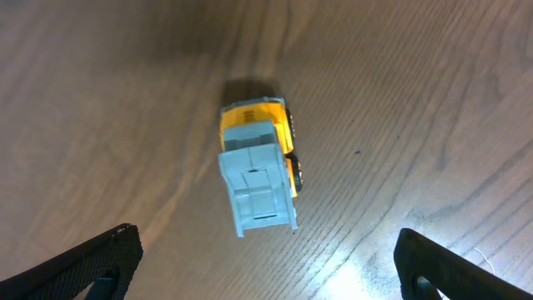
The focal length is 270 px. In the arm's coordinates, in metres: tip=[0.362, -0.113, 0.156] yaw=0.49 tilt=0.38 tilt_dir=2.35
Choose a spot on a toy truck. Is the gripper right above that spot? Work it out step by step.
Toy truck: at (259, 176)
Where the gripper would land: (280, 188)
Offset right in the image: about -0.015 m
Offset up in the image: about 0.009 m
Image right, in the arm's axes = (cos(yaw), sin(yaw)) = (cos(0.49), sin(0.49)) = (0.882, 0.471)
Image up, in the arm's axes = (-sin(yaw), cos(yaw)) = (-0.471, 0.882)
Move = offset right * image right + offset up * image up = -0.015 * (0.882, 0.471) + 0.009 * (-0.471, 0.882) = (-0.017, 0.001) m
Target = tip + move = (0.362, -0.113) + (-0.017, 0.001) = (0.345, -0.112) m
Length of the move = sqrt((-0.017)^2 + 0.001^2) = 0.017 m
Lined up (within 0.02 m)? 0.017 < 0.02, so yes
